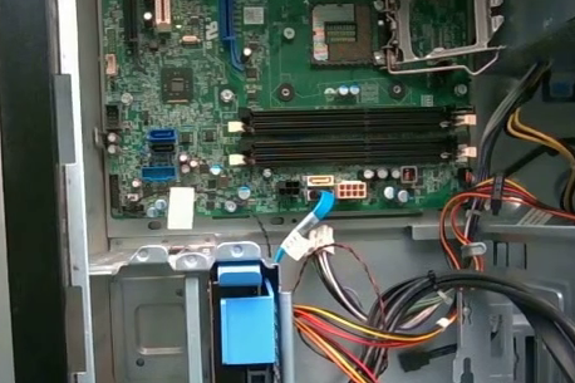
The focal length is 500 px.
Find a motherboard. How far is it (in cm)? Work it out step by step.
Location: (268, 82)
Opposite edges: (104, 74), (470, 74)
Size in pixels = 470 − 104 = 366 px
Real size ≈ 24.0 cm
Distance = focal length × real size ÷ size in pixels = 500 × 24.0 ÷ 366 = 32.8 cm
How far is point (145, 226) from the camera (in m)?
0.334
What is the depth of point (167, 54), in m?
0.323
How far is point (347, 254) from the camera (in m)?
0.345
